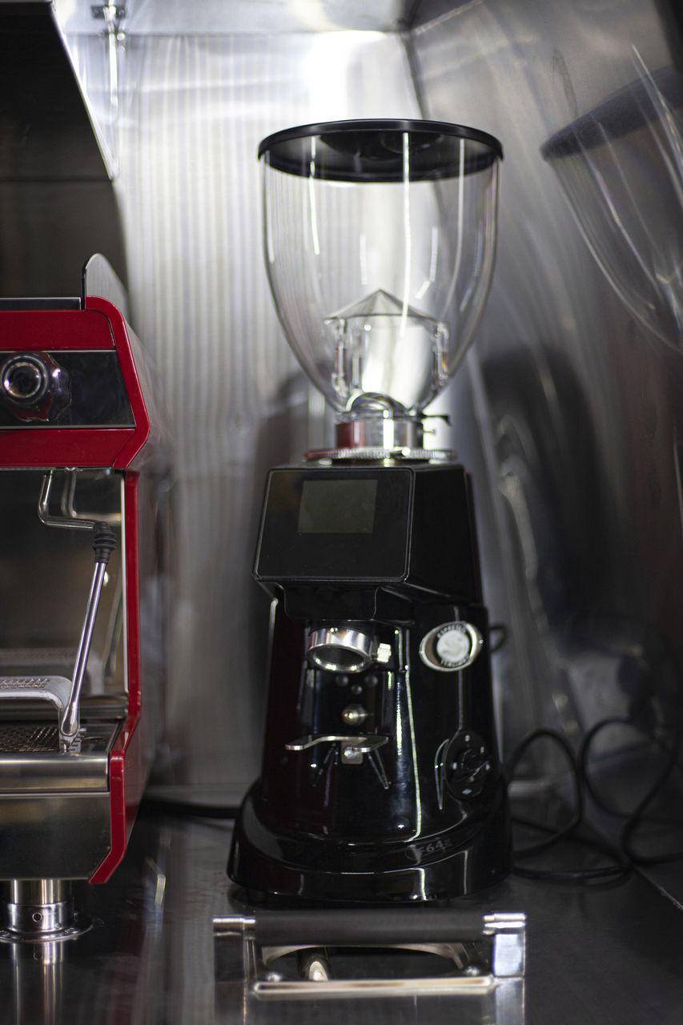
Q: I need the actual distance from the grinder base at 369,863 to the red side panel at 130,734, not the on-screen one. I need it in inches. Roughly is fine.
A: 8 inches.
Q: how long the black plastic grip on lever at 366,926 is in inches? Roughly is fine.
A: 7 inches.
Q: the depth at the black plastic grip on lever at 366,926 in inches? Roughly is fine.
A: 43 inches.
